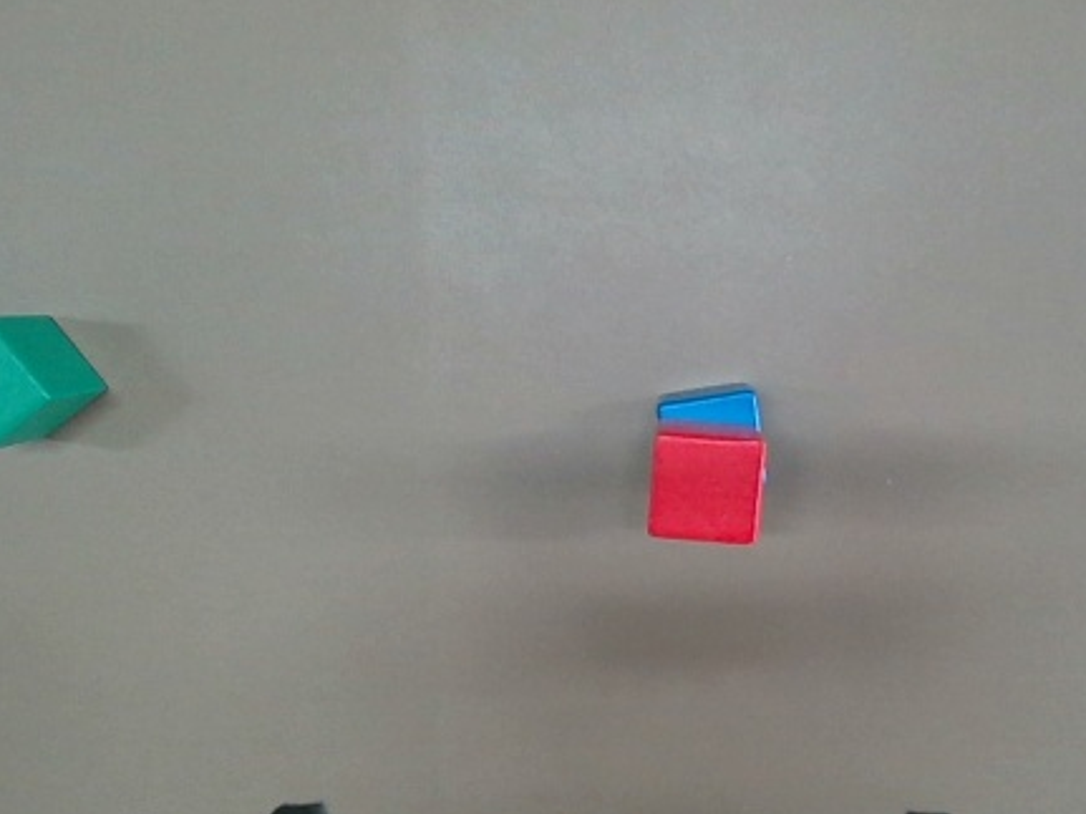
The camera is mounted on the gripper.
Would choosing the red block @ (709, 472) be an error if the request was for whichever of the red block @ (709, 472) and the green cube @ (13, 379) is further left in the image?
=> yes
From the camera's view, does putting your hand on the left side of the red block @ (709, 472) and pushing move the red block @ (709, 472) toward the green cube @ (13, 379)?
=> no
